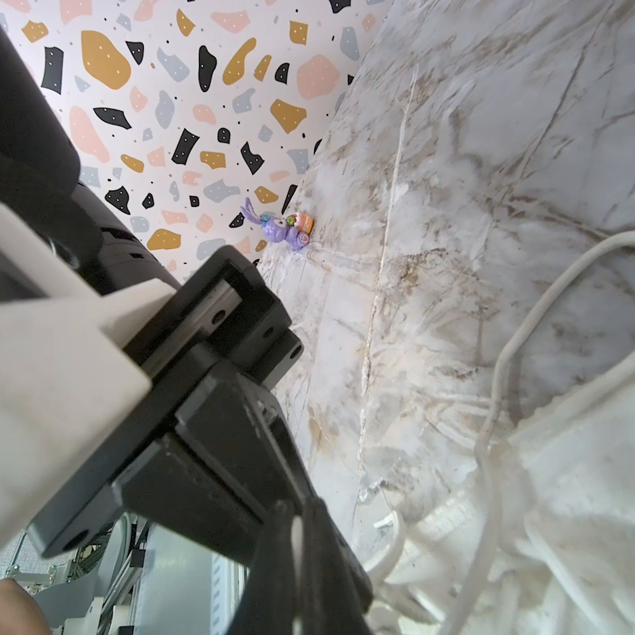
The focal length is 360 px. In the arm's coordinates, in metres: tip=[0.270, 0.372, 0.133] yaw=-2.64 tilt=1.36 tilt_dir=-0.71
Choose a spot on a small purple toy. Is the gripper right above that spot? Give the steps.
Small purple toy: at (291, 228)
Going straight down, the gripper lands at: (463, 544)
Offset right in the image ≈ -0.154 m
Offset up in the image ≈ 0.337 m
Image right, in the arm's axes = (cos(yaw), sin(yaw)) = (cos(-2.64), sin(-2.64)) = (-0.877, -0.481)
Image up, in the arm's axes = (-sin(yaw), cos(yaw)) = (0.481, -0.877)
Move = offset right × image right + offset up × image up = -0.154 × (-0.877, -0.481) + 0.337 × (0.481, -0.877) = (0.297, -0.221) m
Target = tip + move = (0.270, 0.372) + (0.297, -0.221) = (0.567, 0.151) m
Distance to move = √(0.297² + (-0.221)²) = 0.370 m
Lined up (within 0.02 m)? 0.370 ≥ 0.02, so no
